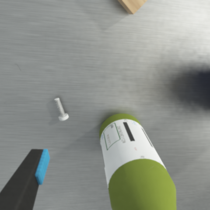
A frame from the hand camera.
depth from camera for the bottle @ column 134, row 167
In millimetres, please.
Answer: 158 mm
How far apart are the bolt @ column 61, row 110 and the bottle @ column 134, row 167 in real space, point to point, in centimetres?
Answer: 10.2 cm
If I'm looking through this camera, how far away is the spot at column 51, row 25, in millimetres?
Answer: 206 mm
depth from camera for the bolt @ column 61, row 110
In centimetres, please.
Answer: 22.9 cm
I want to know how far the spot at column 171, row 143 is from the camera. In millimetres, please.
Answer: 265 mm
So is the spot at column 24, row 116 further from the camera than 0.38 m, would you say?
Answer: no
